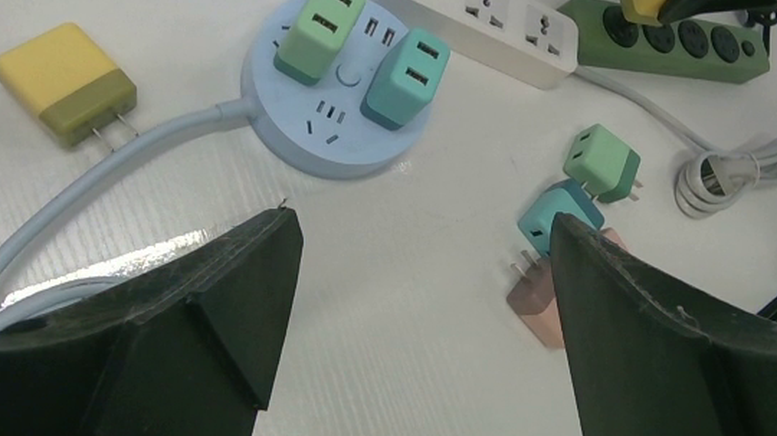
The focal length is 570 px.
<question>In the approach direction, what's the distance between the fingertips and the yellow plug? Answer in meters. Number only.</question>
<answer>0.101</answer>
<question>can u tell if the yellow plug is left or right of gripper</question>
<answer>left</answer>
